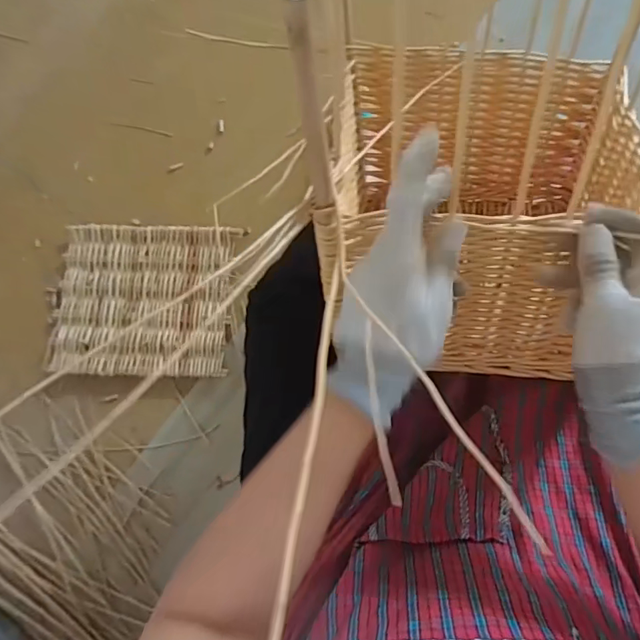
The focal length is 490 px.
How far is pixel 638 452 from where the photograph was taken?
1.039 ft

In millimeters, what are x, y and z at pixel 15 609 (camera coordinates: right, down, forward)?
(-500, 490, 888)

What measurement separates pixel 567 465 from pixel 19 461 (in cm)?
89.5

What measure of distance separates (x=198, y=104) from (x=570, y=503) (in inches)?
37.31

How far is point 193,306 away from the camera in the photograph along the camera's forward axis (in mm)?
922

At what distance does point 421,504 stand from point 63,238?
0.836 m

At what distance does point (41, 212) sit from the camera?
38.83 inches

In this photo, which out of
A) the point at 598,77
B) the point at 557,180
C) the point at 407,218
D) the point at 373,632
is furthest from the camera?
the point at 557,180

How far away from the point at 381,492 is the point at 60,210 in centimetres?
82.7

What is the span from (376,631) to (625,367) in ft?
0.910

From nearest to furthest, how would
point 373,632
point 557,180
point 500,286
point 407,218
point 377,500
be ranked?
point 407,218 < point 373,632 < point 500,286 < point 377,500 < point 557,180

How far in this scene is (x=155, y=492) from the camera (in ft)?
2.926

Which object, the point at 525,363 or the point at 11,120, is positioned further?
the point at 11,120

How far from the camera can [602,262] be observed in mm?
327

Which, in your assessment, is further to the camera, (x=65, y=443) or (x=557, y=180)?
(x=65, y=443)

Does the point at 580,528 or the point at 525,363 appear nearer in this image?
the point at 580,528

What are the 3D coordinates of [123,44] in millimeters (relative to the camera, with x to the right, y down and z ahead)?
(-354, -512, 996)

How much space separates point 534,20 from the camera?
866 millimetres

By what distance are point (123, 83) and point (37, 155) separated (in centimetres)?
20.5

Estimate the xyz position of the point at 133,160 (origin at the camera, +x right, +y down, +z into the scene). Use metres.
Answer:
(-0.339, -0.300, 1.000)

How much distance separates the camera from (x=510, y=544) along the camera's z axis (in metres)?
0.431

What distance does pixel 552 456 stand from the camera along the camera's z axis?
1.583 feet

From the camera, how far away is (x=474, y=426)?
0.521 meters
